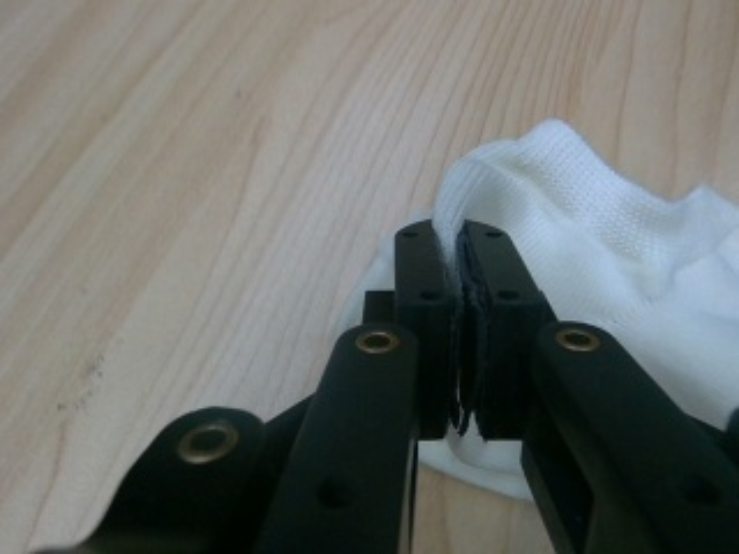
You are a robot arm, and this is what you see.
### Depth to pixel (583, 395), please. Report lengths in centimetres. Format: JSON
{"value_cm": 6.2}

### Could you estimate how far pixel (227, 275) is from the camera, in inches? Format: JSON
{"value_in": 6.4}

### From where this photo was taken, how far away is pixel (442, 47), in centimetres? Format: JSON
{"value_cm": 17.3}

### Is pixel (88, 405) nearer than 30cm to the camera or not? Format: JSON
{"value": true}

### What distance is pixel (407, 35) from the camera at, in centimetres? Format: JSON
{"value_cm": 17.8}

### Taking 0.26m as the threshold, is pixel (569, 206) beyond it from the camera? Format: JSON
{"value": false}

